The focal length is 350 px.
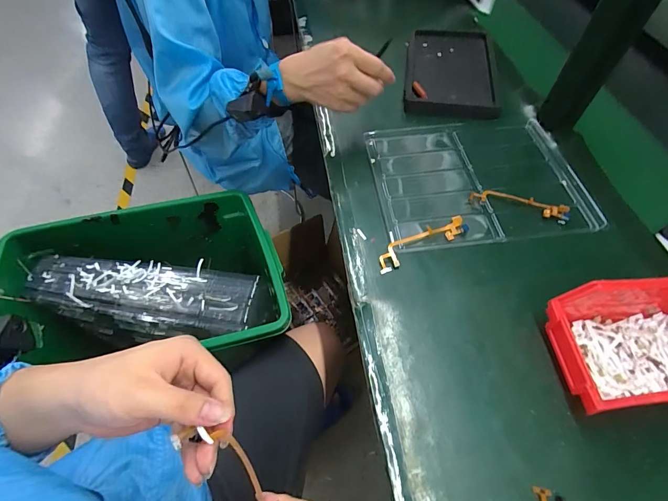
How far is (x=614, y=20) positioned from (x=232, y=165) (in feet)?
2.515

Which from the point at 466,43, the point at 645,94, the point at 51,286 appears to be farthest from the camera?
the point at 466,43

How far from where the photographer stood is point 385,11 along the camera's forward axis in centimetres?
104.0

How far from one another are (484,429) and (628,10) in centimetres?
53.9

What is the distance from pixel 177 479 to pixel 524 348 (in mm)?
393

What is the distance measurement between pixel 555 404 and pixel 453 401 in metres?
0.099

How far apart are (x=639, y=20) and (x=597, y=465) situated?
527 millimetres

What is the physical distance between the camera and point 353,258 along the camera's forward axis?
1.425 feet

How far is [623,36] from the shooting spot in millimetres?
468

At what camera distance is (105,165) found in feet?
5.169

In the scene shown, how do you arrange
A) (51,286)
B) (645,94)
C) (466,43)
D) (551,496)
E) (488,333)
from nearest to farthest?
(551,496) < (488,333) < (645,94) < (51,286) < (466,43)

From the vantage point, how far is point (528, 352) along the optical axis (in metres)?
0.374

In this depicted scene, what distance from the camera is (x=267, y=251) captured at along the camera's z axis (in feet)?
2.076

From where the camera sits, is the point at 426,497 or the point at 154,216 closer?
the point at 426,497

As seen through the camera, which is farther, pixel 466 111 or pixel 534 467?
pixel 466 111

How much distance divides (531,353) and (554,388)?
37mm

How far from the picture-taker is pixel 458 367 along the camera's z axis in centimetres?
36.3

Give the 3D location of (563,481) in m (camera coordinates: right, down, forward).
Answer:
(0.198, 0.200, 0.305)

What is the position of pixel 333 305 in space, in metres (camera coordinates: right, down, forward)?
(-0.002, 0.160, 1.022)

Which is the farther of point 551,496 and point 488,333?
point 488,333

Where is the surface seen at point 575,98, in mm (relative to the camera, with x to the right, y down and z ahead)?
(368, -232, 538)

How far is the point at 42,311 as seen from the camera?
0.669 metres

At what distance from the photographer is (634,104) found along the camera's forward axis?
20.37 inches
